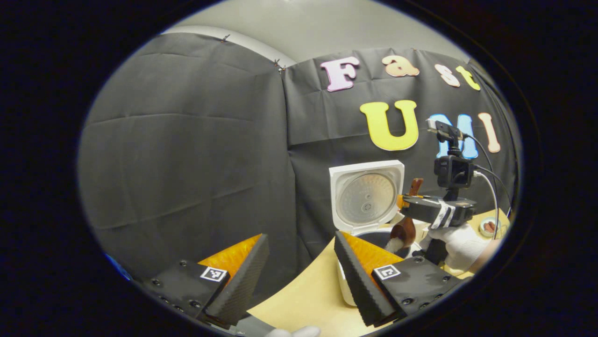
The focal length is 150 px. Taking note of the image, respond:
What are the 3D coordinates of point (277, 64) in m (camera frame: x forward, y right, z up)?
(1.057, -0.209, 1.135)

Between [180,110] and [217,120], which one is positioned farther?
[217,120]

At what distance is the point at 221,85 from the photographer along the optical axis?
1.996ft

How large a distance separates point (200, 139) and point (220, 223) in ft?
1.462

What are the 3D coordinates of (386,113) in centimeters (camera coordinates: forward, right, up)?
(72.0, 52.0, 38.6)

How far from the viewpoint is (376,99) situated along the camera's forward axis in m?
0.740

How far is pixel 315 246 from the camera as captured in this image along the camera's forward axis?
1029 millimetres

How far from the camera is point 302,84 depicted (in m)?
0.993

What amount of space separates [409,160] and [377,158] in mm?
206

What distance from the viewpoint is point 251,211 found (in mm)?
741

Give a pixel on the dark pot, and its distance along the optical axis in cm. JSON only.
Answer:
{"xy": [374, 236], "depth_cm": 44.2}

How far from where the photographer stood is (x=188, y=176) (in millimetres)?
486

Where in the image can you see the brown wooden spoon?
(405,230)

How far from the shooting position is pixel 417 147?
25.42 inches

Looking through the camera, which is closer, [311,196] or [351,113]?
[351,113]

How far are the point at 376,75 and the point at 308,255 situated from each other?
1623mm

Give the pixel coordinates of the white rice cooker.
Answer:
[345, 295]

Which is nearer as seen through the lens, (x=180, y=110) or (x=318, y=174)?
(x=180, y=110)

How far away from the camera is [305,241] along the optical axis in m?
1.055

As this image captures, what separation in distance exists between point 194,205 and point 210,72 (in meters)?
0.778
